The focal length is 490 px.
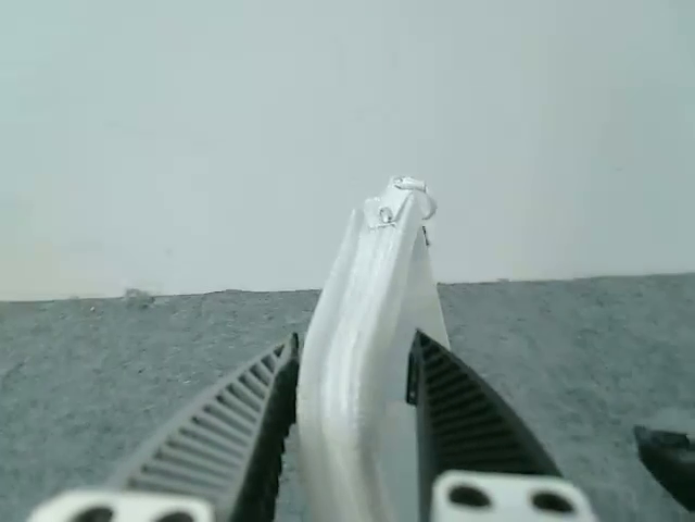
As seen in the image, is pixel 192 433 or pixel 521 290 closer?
pixel 192 433

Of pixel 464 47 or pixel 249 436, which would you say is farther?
pixel 464 47

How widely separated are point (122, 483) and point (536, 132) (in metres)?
0.476

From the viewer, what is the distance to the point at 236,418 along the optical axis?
0.309 ft

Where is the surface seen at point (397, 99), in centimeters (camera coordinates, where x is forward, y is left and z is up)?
(45.2, -4.7, 15.2)

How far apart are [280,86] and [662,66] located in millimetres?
345

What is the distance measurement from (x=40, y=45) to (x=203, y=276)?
0.255 m

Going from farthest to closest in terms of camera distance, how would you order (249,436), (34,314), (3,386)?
1. (34,314)
2. (3,386)
3. (249,436)

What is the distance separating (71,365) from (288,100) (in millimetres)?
299

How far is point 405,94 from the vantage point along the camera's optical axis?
450 mm

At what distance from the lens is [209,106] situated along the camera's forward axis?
44.9 centimetres

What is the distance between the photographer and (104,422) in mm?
366

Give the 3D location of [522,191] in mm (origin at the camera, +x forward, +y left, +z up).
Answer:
(496, -177, 74)

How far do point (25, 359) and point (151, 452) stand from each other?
0.424 m

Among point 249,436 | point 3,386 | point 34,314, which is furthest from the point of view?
point 34,314

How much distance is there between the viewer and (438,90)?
449 mm

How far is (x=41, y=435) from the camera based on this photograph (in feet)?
1.172

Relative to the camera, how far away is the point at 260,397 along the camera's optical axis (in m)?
0.103

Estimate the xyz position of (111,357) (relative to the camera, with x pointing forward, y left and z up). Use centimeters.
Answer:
(42.7, 20.5, -8.0)

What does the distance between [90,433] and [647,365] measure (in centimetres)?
41.4

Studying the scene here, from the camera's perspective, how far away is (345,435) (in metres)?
0.105

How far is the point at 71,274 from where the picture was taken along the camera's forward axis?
53.7 centimetres

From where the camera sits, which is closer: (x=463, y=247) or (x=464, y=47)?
(x=464, y=47)
